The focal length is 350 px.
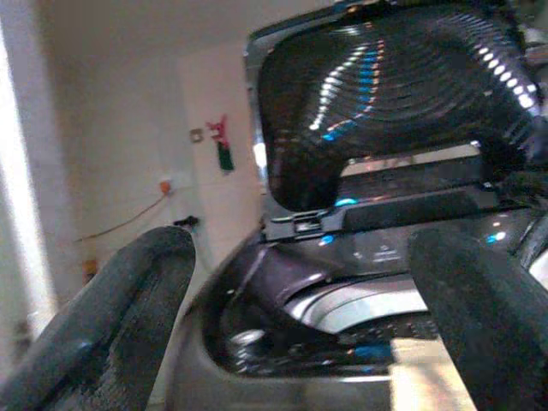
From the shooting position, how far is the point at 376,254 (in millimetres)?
611

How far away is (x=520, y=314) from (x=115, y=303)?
73mm

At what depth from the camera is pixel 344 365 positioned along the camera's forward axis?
0.232 m

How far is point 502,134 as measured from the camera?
542 millimetres

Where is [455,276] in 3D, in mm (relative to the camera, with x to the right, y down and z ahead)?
(41, 16, 81)

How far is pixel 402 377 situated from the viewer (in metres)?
0.209

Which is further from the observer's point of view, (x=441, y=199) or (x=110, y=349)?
(x=441, y=199)

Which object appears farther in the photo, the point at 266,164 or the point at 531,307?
the point at 266,164

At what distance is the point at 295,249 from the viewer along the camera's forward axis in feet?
2.021

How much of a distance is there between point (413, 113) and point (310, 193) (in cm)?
20.8

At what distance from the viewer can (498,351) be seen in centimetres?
6.7

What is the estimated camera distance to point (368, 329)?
0.656m

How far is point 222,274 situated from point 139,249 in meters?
0.337

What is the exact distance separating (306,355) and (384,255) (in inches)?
15.29

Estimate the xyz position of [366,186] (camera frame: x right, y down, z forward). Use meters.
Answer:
(0.157, -0.037, 0.609)

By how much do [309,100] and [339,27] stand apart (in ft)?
0.469

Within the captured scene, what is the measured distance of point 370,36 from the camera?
584 millimetres

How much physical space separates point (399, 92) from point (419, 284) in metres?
0.527

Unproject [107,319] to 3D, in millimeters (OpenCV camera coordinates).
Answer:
(-30, 20, 61)

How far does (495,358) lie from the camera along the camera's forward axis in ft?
0.223

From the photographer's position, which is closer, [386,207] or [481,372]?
[481,372]
